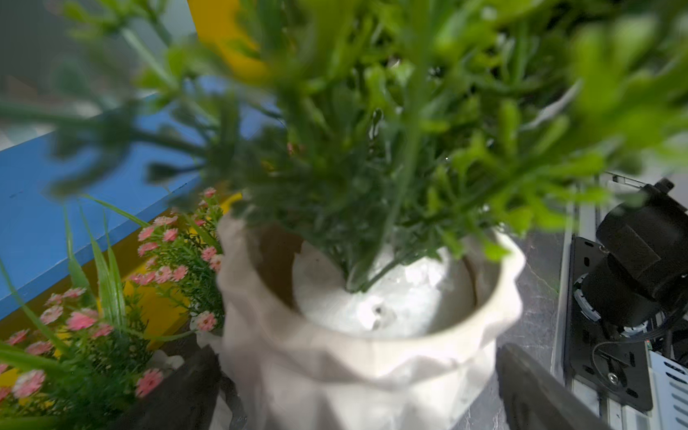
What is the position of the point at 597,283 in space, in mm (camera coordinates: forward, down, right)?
(283, 69, 272)

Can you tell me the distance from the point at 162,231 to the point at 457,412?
19.8 cm

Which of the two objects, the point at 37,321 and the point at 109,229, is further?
the point at 109,229

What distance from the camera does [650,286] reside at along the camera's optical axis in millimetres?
236

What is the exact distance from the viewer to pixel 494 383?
26.8cm

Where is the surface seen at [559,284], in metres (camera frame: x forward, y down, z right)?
(0.335, 0.082, 0.272)

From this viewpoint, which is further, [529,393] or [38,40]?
[38,40]

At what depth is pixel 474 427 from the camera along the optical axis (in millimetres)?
245

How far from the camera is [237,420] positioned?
25.4 centimetres

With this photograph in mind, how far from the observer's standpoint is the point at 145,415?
6.7 centimetres

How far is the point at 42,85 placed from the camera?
43.7cm

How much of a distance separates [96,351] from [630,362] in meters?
0.437

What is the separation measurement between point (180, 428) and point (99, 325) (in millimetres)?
117

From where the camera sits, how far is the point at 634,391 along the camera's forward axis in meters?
0.249

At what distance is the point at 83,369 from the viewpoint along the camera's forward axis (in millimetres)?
139

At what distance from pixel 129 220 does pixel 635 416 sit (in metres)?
0.464

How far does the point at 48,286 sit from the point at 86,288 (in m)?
0.042

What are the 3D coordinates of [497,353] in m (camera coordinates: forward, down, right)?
(0.097, 0.046, 0.055)

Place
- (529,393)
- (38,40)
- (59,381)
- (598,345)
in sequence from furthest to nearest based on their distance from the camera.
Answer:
(38,40) → (598,345) → (59,381) → (529,393)

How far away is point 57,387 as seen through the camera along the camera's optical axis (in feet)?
0.432

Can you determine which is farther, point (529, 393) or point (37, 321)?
point (37, 321)

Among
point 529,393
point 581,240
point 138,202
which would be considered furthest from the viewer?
point 581,240
